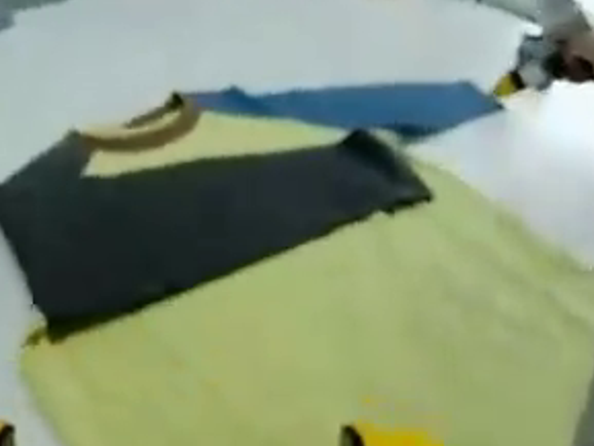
distance from camera to the mustard-yellow collar located at <149, 130>? Answer in a sentence. -> Seen from the camera, the mustard-yellow collar located at <149, 130> lies at a depth of 374 mm.
At what distance from the camera does the pale yellow rectangular template sheet located at <329, 364> appear? Answer in a sentence. -> The z-distance from the camera to the pale yellow rectangular template sheet located at <329, 364> is 226 mm.
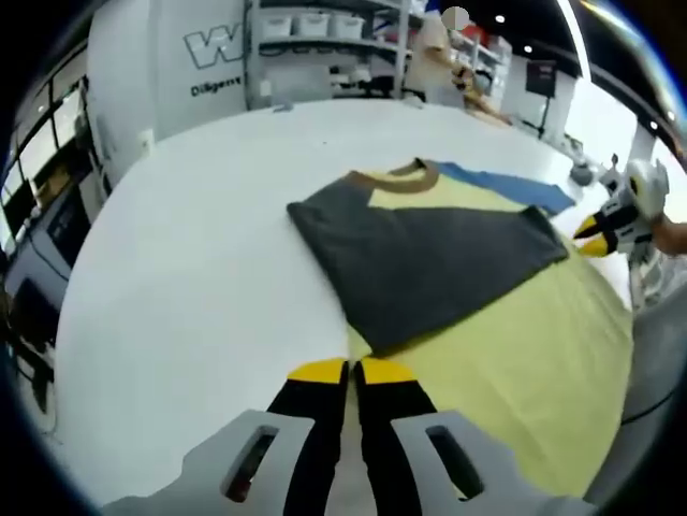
distance from camera to the surface at <410, 300>? Answer in a sentence. -> Seen from the camera, the surface at <410, 300> lies at a depth of 156 mm.
At what distance from the camera does the white table located at <193, 280> appear? Answer in a sentence. -> The z-distance from the camera to the white table located at <193, 280> is 167 mm.
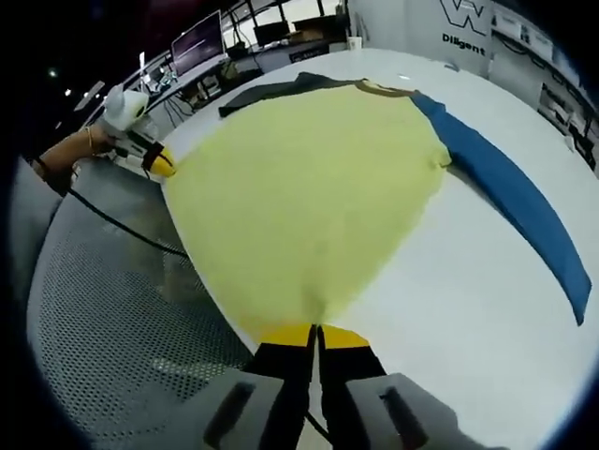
distance from camera to the surface at <444, 314>? Answer in a sentence. -> Seen from the camera, the surface at <444, 314> lies at a depth of 110 mm.
At what distance from the camera does the surface at <462, 262> appear? Answer in a sentence. -> The z-distance from the camera to the surface at <462, 262> is 127 mm.
